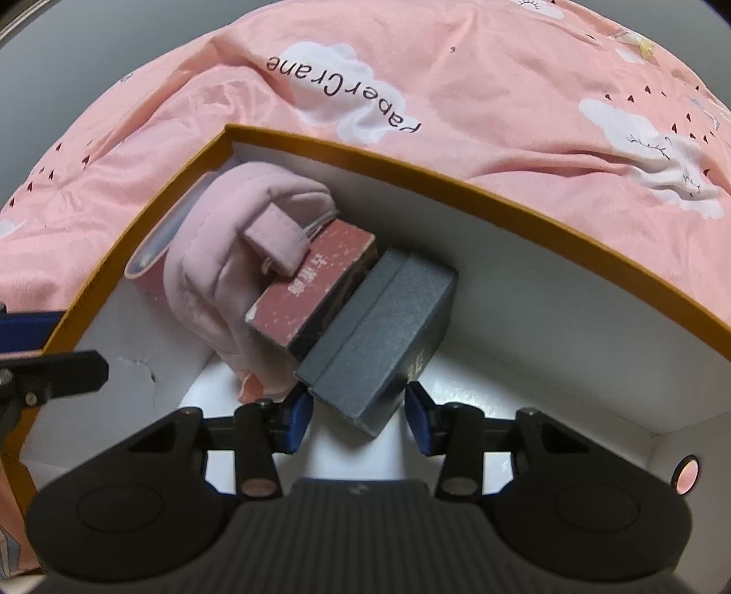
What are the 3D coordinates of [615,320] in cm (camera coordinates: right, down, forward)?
(9.5, 0.5, 10.1)

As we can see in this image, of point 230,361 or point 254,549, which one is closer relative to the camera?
point 254,549

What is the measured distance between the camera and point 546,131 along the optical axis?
24.1 centimetres

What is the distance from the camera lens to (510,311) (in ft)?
0.463

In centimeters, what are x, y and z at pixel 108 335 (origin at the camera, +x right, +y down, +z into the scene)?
(-12.6, 1.4, 13.8)

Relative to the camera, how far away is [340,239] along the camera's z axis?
138 millimetres

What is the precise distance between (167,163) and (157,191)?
0.080 feet

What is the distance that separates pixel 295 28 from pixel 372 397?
0.370 m

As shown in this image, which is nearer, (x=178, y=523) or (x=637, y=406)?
(x=178, y=523)

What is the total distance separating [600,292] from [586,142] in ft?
0.774

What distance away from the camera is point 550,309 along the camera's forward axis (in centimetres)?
12.2

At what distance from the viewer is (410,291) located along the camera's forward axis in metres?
0.138

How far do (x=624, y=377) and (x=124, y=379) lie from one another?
25.8 centimetres

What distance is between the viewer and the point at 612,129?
243mm

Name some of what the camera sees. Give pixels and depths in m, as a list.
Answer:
- dark grey box (378,338): 0.132 m
- dark red box (315,278): 0.132 m
- pink card holder (151,260): 0.144 m
- pink padded pouch (228,241): 0.107 m

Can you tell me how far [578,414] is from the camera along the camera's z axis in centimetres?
16.3

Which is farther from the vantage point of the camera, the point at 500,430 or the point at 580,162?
the point at 580,162

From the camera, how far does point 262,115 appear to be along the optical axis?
255 millimetres
